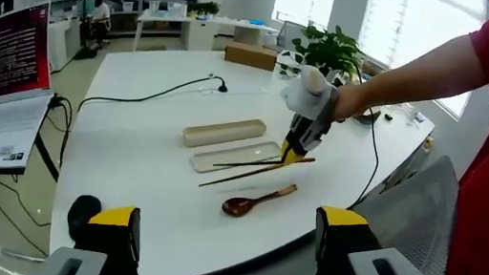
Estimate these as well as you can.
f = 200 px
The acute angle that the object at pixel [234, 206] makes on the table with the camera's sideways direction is 23°.
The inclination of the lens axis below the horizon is 37°.
